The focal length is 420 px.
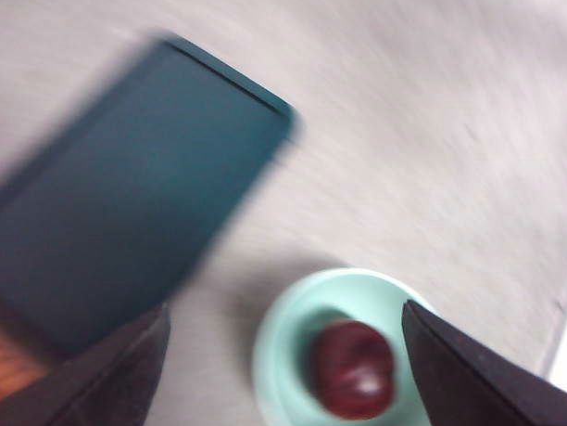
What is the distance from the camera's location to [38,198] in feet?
1.062

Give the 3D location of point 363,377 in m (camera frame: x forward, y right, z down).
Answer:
(0.246, 0.047, 0.096)

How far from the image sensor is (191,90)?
1.226 feet

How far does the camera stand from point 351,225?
1.125ft

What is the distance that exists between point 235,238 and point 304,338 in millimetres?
91

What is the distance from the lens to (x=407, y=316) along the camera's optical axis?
0.117 m

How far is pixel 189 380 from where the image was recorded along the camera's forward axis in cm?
28.9

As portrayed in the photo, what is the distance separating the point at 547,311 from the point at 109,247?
34.0 cm

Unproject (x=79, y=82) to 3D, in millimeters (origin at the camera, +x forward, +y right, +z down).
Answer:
(368, -177, -113)

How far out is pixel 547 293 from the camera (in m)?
0.335

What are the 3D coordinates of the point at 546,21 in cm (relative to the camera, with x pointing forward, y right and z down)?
(45.1, 28.3, -20.6)

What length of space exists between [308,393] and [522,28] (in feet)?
1.394

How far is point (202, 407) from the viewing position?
28.3 cm

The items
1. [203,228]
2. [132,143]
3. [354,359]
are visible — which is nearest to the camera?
[354,359]

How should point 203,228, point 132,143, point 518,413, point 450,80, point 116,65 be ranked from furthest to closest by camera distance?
point 450,80 → point 116,65 → point 132,143 → point 203,228 → point 518,413

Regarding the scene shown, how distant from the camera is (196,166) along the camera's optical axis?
0.346 metres

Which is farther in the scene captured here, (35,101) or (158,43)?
(158,43)

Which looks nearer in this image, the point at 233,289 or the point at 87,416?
the point at 87,416

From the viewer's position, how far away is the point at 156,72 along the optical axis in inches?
14.86

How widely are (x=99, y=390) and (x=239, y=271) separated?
0.234m

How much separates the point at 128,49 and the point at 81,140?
101 mm

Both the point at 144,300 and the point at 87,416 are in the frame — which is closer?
the point at 87,416

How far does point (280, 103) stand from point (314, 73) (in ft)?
0.172
